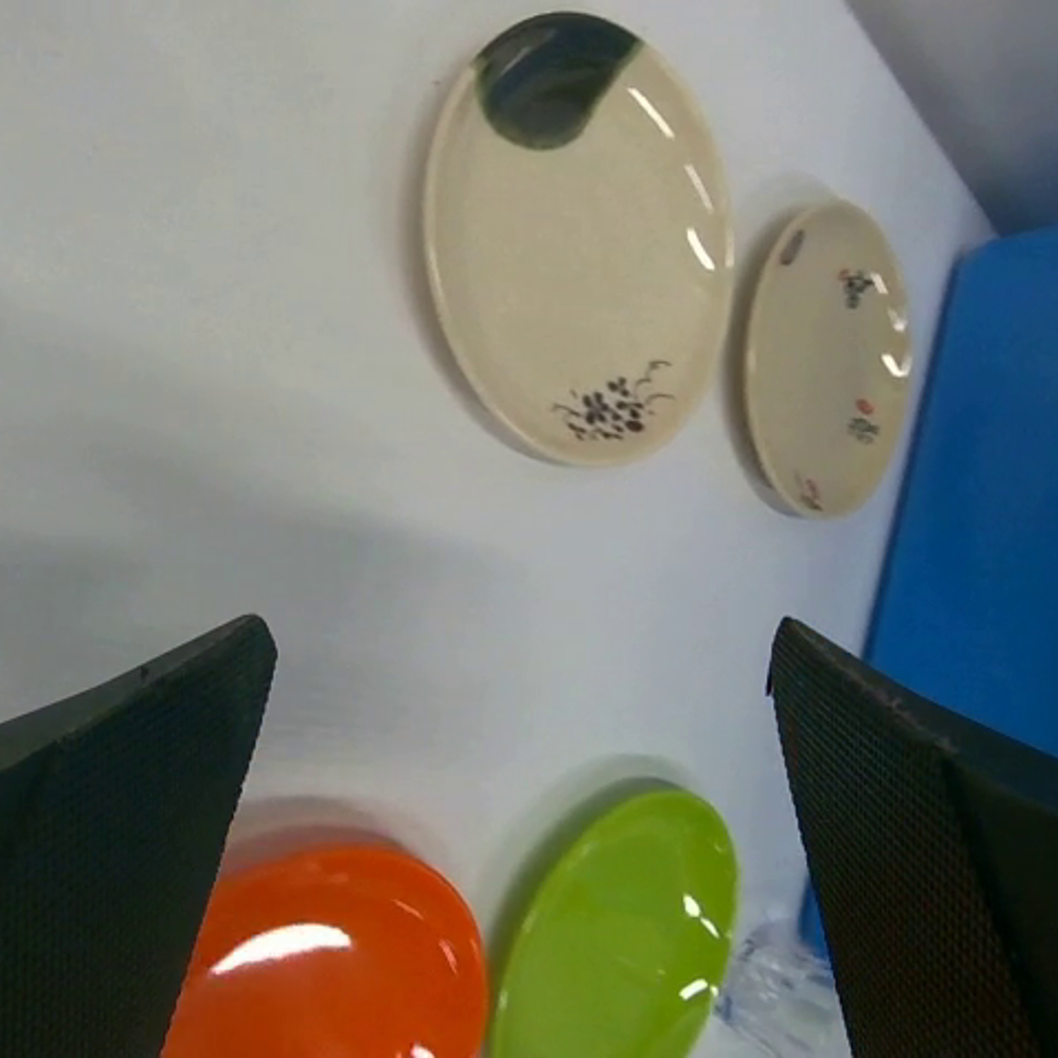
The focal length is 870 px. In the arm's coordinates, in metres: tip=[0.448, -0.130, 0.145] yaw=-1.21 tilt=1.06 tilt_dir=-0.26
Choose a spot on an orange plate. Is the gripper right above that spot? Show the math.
Orange plate: at (333, 953)
Going straight down, the gripper lands at: (210, 568)
Offset right in the image ≈ 0.033 m
Offset up in the image ≈ -0.122 m
Image right, in the arm's axes = (cos(yaw), sin(yaw)) = (cos(-1.21), sin(-1.21)) = (0.353, -0.936)
Image up, in the arm's axes = (-sin(yaw), cos(yaw)) = (0.936, 0.353)
Move = offset right × image right + offset up × image up = 0.033 × (0.353, -0.936) + (-0.122) × (0.936, 0.353) = (-0.103, -0.074) m
New position = tip + move = (0.448, -0.130) + (-0.103, -0.074) = (0.345, -0.204) m
Distance to move = √((-0.103)² + (-0.074)²) = 0.127 m
Lined up (within 0.02 m)? 0.127 ≥ 0.02, so no
